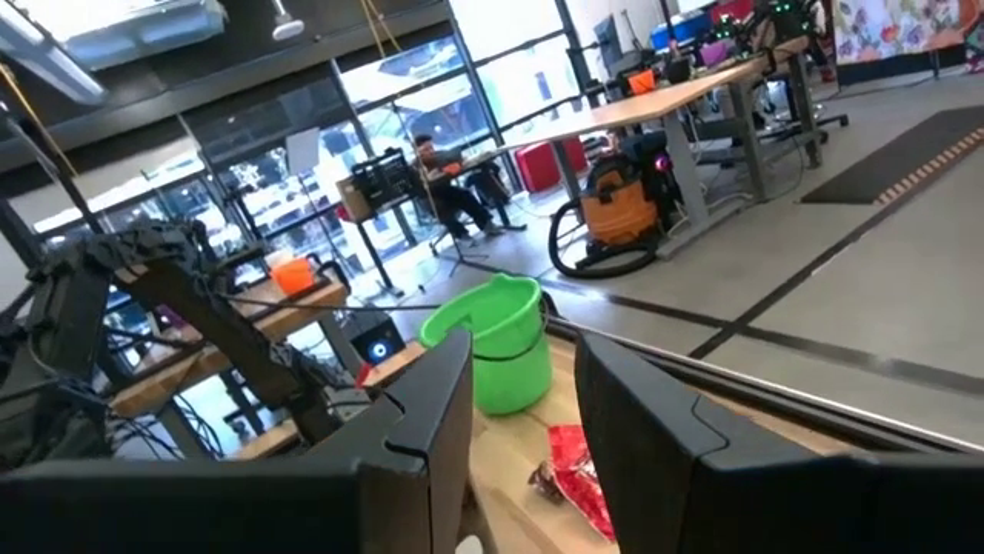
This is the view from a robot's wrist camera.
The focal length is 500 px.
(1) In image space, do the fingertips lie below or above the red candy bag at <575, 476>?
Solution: Above.
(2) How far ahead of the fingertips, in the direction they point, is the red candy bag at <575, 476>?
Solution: 10.6 in.
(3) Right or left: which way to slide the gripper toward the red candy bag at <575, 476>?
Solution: Right.
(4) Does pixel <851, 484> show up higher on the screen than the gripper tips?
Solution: No.
